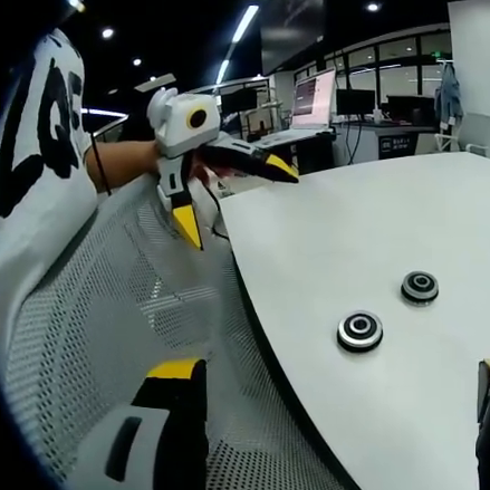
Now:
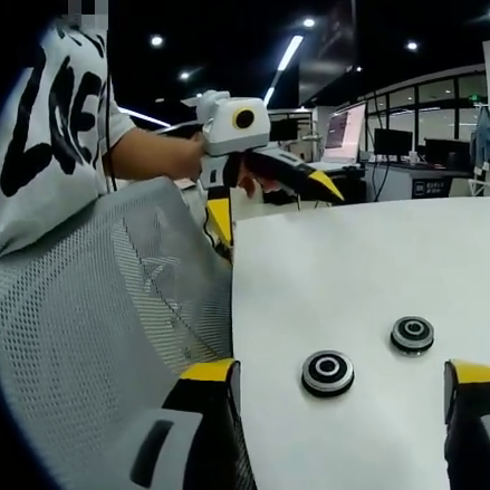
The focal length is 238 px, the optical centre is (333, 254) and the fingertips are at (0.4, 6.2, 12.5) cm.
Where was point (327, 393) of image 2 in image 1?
[362, 349]
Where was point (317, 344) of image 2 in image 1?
[340, 305]
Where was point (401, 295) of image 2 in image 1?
[400, 251]
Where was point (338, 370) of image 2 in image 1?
[370, 327]
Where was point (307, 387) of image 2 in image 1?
[344, 345]
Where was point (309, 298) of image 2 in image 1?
[318, 264]
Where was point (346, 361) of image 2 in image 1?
[374, 318]
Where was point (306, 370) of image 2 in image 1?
[341, 329]
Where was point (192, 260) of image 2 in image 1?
[189, 250]
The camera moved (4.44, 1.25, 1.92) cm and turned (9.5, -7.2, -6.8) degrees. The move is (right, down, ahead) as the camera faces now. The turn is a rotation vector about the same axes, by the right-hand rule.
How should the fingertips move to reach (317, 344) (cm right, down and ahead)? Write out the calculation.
Match in image 1: (340, 305)
Lens distortion: small
Corrected for the turn = (340, 305) rotated by (-9.5, 7.2, 6.8) degrees = (362, 351)
Shift in x = 362 - 317 = 45 px
Pixels from centre = 362 - 333 = 29 px
Depth = (focal length * move right - pixels from centre * move ahead) / shift = (238 * 4.44 - 29 * 1.92) / 45 = (1056.72 - 55.68) / 45 = 1001.04 / 45 = 22.2 cm
Right of the camera ~ -1.6 cm
Down from the camera ~ 8.8 cm
Offset = (right, down, depth) - fingertips = (-1.6, 8.8, 22.2) - (0.4, 6.2, 12.5) = (-2.0, 2.6, 9.7) cm
Between the fingers? no
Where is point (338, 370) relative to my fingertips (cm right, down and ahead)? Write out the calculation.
Match in image 1: (370, 327)
Lens distortion: large, but it mostly cancels out here
Corrected for the turn = (370, 327) rotated by (-9.5, 7.2, 6.8) degrees = (393, 382)
Shift in x = 393 - 338 = 55 px
Pixels from centre = 393 - 333 = 60 px
Depth = (focal length * move right - pixels from centre * move ahead) / shift = (238 * 4.44 - 60 * 1.92) / 55 = (1056.72 - 115.2) / 55 = 941.52 / 55 = 17.1 cm
Right of the camera ~ 0.4 cm
Down from the camera ~ 9.0 cm
Offset = (right, down, depth) - fingertips = (0.4, 9.0, 17.1) - (0.4, 6.2, 12.5) = (0.0, 2.8, 4.6) cm
Between the fingers? no
